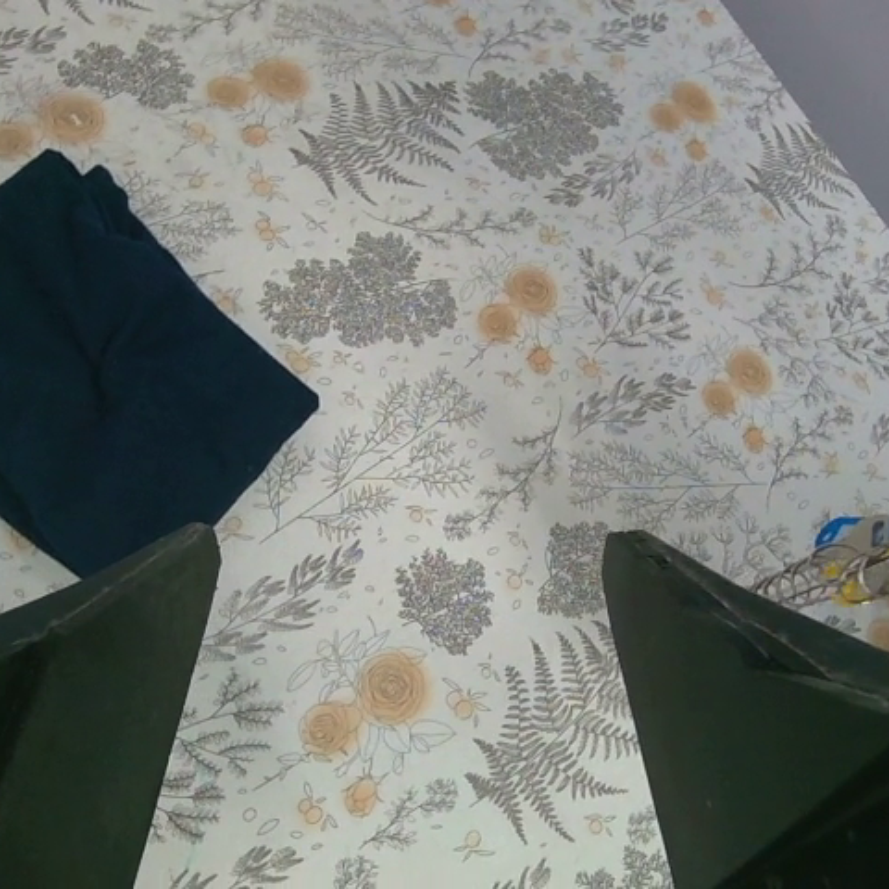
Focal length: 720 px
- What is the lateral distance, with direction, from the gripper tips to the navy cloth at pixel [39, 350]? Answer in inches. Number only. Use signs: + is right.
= -7.8
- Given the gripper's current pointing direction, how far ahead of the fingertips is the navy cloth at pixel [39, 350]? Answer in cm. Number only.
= 20.1
